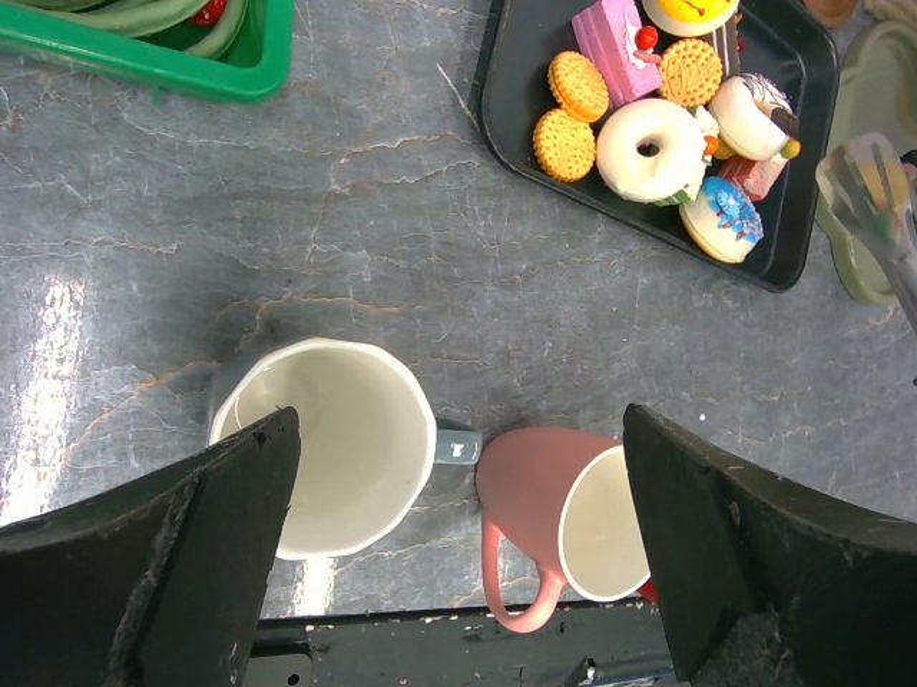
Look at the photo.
From the camera's view, if a tape measure were pulled out from the pink mug to reach the gripper, which way would it extend, right or left?
A. left B. right
Answer:
A. left
Suppose a check flags an error unless the pink mug sits left of the gripper from the camera's view. Would the check pass?
A. no B. yes
Answer:
A. no
